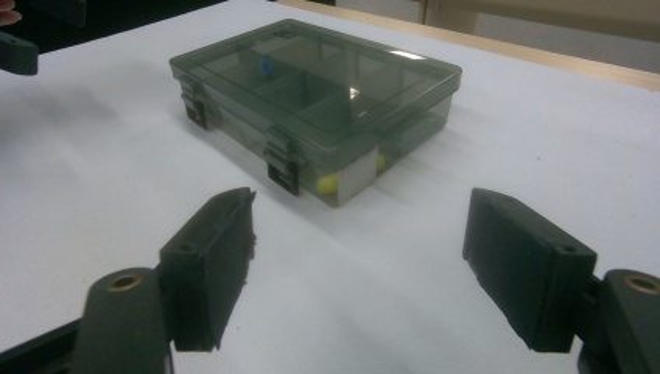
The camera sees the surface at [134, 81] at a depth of 14.4 in.
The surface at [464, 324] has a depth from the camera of 6.1 in.
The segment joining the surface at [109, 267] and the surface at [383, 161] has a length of 6.9 in.
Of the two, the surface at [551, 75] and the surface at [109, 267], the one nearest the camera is the surface at [109, 267].
